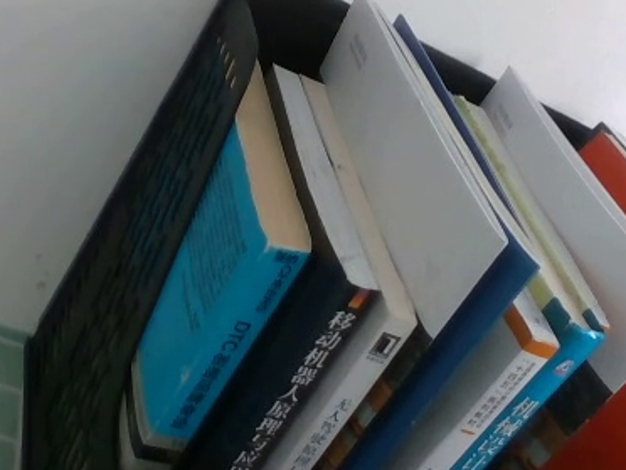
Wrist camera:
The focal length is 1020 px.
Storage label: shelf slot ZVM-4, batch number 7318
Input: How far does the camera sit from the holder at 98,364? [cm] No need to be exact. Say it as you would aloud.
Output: Fifty-four centimetres.
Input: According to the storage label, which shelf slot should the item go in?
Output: The item should go in shelf slot ZVM-4.
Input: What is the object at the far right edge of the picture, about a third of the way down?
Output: It is a red item that looks like a book, only partly in view.
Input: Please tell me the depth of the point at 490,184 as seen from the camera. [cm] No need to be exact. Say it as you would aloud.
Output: Forty-two centimetres.
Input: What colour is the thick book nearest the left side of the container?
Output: Bright blue
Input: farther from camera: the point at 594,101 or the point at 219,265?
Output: The point at 594,101.
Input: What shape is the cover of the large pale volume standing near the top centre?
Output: It is rectangular.
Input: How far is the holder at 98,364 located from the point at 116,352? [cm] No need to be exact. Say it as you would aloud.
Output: Three centimetres.
